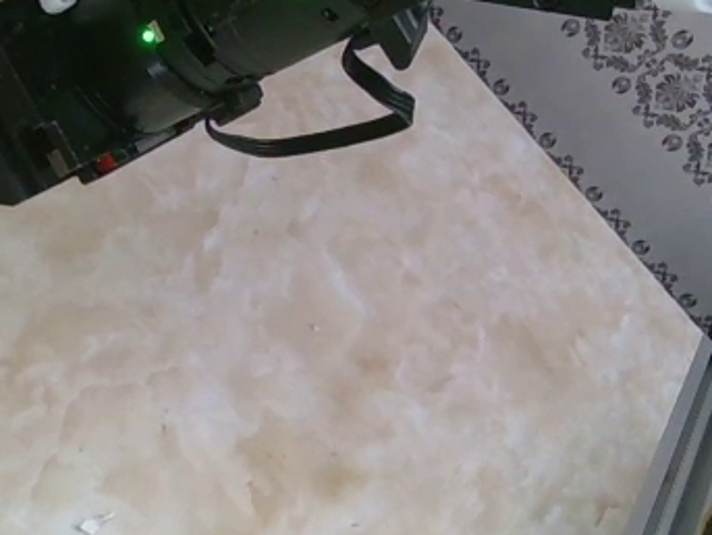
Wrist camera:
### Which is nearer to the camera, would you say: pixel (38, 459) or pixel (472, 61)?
pixel (38, 459)

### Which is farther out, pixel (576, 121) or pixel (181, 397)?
pixel (576, 121)

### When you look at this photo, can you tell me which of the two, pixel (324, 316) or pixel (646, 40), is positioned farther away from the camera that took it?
pixel (646, 40)

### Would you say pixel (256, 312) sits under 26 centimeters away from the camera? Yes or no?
No

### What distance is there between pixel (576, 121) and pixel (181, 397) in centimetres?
44.7

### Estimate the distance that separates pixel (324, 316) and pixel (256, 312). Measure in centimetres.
4.1

